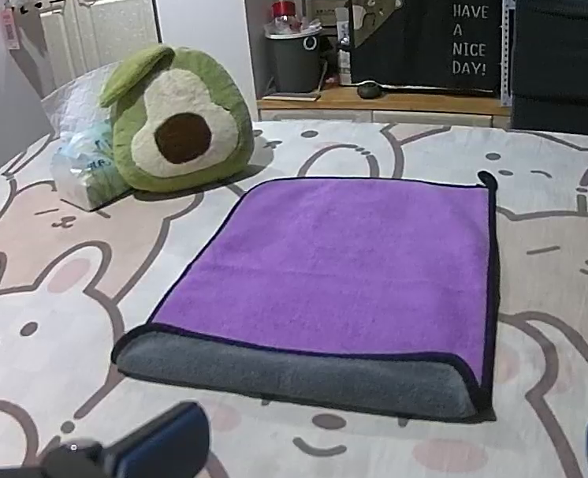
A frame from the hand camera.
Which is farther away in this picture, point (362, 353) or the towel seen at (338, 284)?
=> towel seen at (338, 284)
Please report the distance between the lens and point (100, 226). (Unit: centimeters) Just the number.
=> 68.4
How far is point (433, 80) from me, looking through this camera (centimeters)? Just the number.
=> 228.3
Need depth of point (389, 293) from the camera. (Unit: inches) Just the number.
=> 19.7
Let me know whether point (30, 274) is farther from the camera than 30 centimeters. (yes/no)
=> yes
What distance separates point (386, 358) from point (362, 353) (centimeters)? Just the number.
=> 2.7
